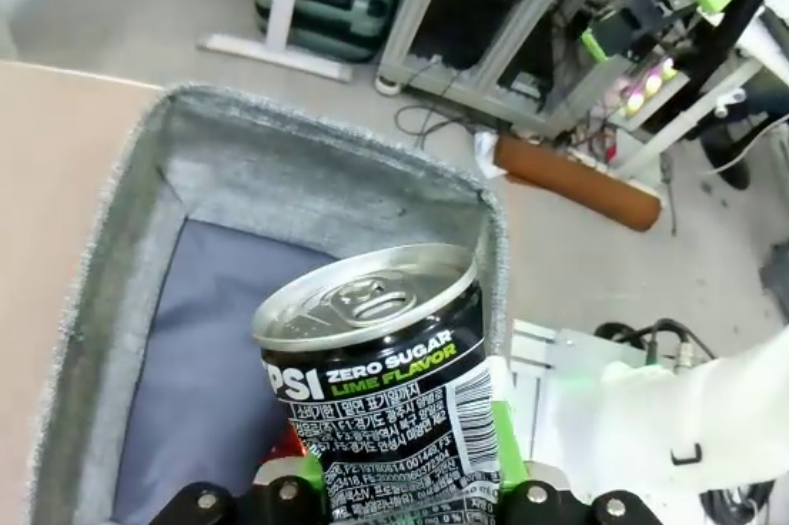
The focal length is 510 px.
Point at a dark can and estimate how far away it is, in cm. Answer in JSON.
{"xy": [384, 413], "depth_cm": 10.2}
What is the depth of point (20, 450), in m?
0.275
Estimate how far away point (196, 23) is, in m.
1.140
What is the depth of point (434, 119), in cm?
123.6
